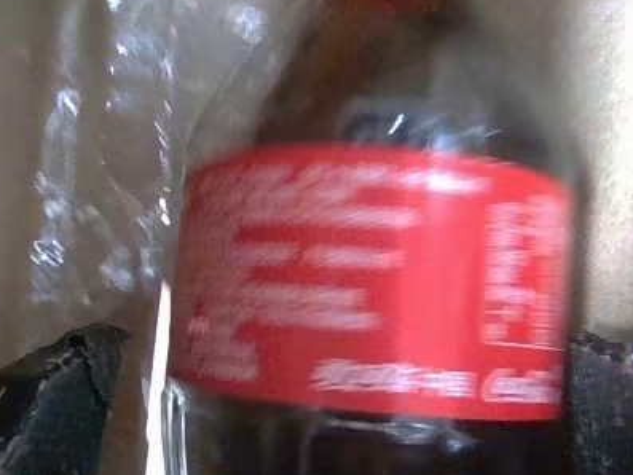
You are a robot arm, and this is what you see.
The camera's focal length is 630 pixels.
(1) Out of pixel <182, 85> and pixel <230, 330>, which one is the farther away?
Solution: pixel <182, 85>
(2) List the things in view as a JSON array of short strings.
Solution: ["bottle of dark liquid with a red label", "clear crinkled plastic", "dark gripper fingers", "brownish surface"]
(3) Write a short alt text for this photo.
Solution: Blurry close-up of a red-labelled bottle
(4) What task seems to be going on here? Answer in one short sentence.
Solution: The gripper seems to be reaching for or picking up a bottle.
